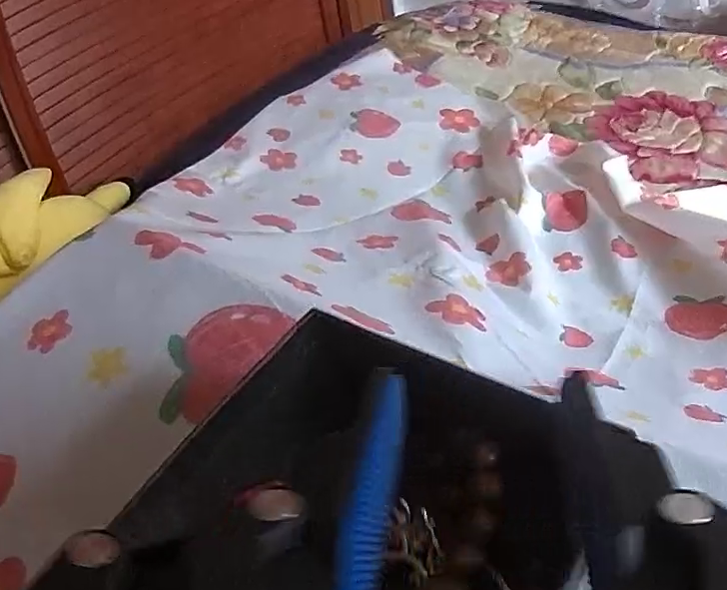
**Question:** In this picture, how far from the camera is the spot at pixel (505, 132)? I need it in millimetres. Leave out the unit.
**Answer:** 880

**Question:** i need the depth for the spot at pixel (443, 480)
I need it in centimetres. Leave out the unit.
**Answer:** 20.4

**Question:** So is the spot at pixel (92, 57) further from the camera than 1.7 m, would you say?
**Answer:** no

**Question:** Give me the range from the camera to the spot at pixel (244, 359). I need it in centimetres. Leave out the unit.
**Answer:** 30.3

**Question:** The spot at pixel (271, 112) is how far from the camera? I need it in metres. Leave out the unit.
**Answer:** 0.932

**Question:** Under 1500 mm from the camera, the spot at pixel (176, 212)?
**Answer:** yes

